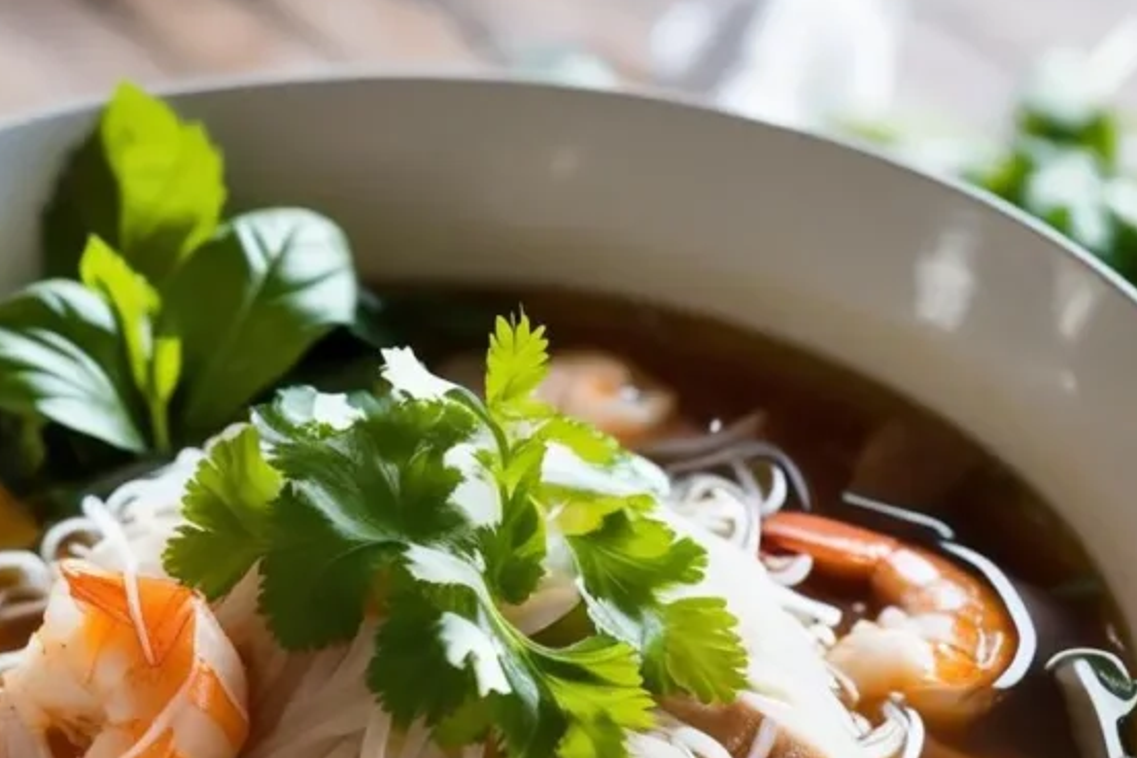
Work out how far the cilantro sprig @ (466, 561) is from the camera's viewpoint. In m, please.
0.458 metres.
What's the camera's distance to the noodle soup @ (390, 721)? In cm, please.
The camera is 46.0 centimetres from the noodle soup @ (390, 721).
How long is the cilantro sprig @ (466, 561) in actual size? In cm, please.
It comes to about 6.9 centimetres.
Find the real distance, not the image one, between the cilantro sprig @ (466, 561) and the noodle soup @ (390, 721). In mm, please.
Close to 21 millimetres.
